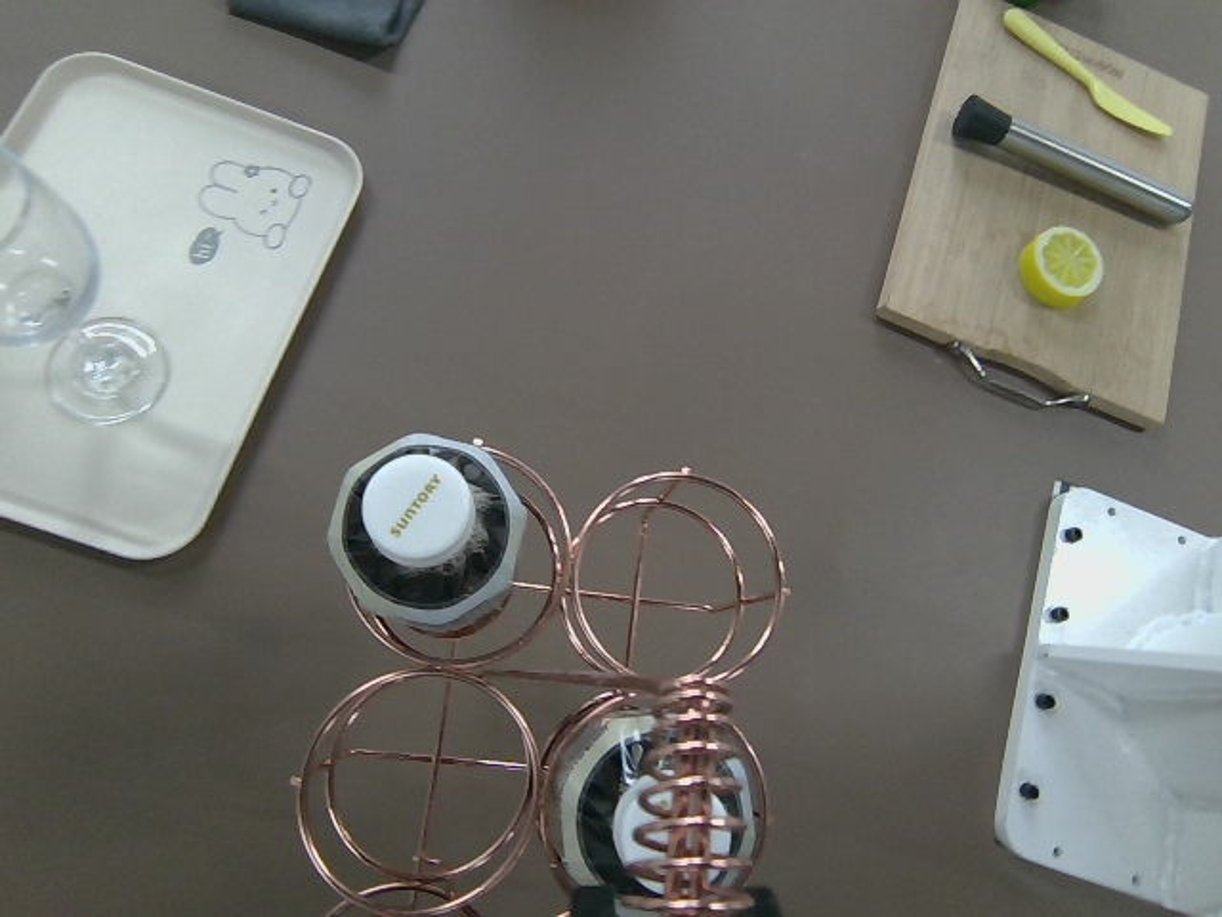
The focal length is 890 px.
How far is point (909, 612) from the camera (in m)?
0.614
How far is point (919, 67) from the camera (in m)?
0.746
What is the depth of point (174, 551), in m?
0.530
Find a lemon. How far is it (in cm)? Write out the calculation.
Pixel: (1058, 262)
Edge pixels: (1029, 293), (1092, 240)
Span in the image = √((1092 - 1029)² + (293 - 240)²) = 82 px
Real span ≈ 6.6 cm
Depth = focal length × real span / span in the image = 890 × 6.6 / 82 = 71.6 cm
